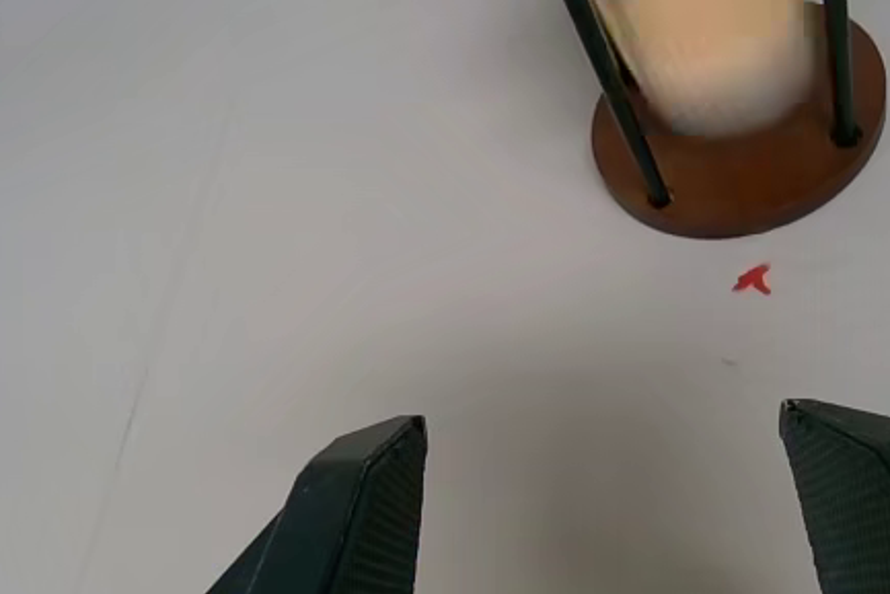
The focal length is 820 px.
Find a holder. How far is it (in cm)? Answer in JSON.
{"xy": [747, 183], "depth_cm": 26.6}
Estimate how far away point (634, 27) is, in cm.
22.8
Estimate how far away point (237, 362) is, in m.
0.32
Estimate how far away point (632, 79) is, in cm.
26.0
